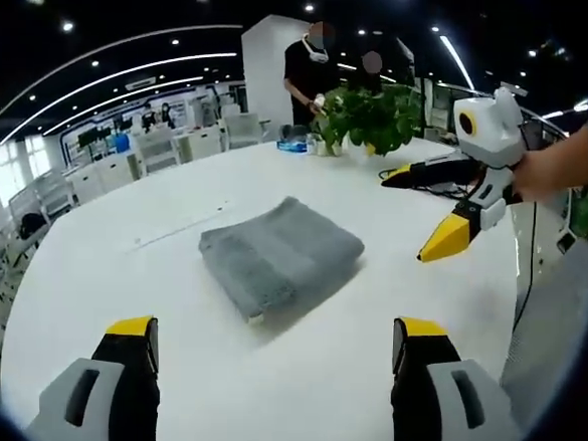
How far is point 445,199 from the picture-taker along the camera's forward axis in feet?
1.567

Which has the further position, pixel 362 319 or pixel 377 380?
pixel 362 319

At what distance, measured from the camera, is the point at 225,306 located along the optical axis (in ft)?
0.791

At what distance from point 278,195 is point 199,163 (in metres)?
0.545

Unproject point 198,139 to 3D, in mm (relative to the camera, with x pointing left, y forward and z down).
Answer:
(1162, 2297, -1005)

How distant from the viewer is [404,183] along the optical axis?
0.244m

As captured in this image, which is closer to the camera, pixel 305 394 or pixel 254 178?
pixel 305 394

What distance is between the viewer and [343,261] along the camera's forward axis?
0.271 meters

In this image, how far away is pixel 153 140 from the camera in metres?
2.029

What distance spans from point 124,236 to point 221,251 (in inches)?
12.45

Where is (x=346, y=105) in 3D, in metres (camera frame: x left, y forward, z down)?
(-0.177, 0.625, -0.382)

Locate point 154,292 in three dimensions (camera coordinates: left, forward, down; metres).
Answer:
(0.204, 0.251, 0.106)

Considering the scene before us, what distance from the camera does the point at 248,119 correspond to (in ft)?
8.404

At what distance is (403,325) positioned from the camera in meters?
0.090

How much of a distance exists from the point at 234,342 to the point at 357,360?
0.132 metres

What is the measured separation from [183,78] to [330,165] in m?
5.741

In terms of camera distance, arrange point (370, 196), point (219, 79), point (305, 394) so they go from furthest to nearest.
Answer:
point (219, 79), point (370, 196), point (305, 394)

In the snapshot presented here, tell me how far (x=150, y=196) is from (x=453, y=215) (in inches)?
29.19

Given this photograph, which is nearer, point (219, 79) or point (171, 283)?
point (171, 283)

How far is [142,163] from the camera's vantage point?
6.549 ft

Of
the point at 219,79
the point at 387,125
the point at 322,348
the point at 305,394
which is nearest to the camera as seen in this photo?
the point at 305,394

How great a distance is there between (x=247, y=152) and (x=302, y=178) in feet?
1.510

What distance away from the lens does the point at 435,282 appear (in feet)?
0.828
